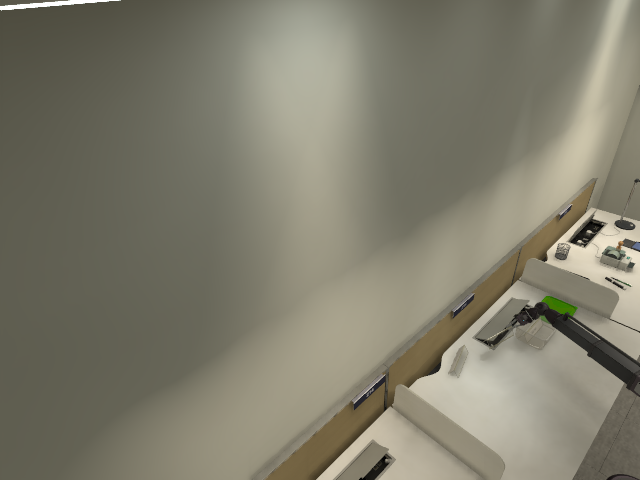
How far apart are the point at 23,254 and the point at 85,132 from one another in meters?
0.248

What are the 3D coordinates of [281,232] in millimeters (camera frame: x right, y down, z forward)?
(-110, -21, 1194)

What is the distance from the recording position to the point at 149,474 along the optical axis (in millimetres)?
1185

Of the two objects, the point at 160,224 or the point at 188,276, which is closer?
the point at 160,224

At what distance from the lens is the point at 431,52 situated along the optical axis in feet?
4.489

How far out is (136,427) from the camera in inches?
42.87

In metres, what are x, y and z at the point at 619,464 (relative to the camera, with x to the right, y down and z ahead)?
(1.792, 1.343, 2.499)

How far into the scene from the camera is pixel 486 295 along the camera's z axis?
2.571 m

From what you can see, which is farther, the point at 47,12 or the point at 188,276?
the point at 188,276

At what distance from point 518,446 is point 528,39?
178.6 centimetres

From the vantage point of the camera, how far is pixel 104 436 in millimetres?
1029

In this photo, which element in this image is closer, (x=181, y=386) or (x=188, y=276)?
(x=188, y=276)

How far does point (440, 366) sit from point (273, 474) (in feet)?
3.942

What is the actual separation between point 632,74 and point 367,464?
342.9 centimetres

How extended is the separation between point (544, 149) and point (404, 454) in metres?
1.860

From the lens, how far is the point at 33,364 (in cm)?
84.3

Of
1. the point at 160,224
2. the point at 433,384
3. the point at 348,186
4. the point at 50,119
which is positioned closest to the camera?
the point at 50,119

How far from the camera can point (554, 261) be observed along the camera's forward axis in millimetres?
2970

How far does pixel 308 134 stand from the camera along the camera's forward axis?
1.128 meters

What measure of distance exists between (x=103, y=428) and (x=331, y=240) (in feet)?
2.649

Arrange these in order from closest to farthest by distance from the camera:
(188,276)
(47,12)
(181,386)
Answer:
(47,12) → (188,276) → (181,386)

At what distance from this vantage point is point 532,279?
273.9cm

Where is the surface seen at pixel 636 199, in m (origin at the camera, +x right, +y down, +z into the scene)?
(2.896, -0.371, 3.822)
